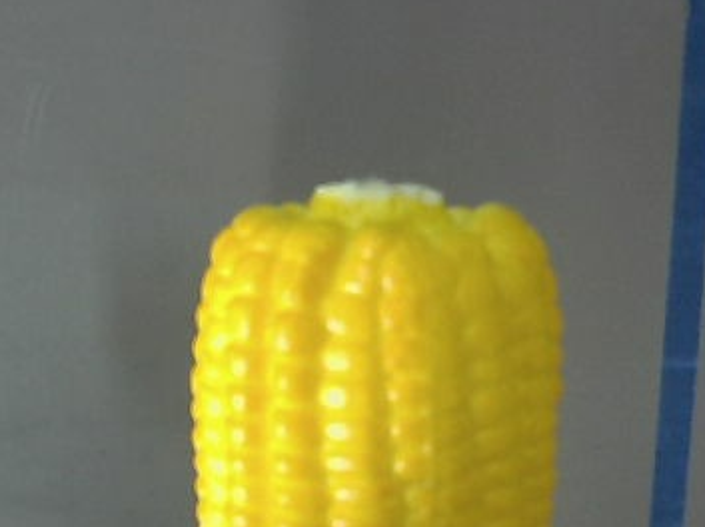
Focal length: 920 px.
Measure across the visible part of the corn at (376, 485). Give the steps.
True span ≈ 4.9 cm
Edges: (196, 485), (554, 485)
Span in the image = 554 - 196 = 358 px
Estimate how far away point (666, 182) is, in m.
0.228
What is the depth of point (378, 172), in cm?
21.9
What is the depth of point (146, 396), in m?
0.221
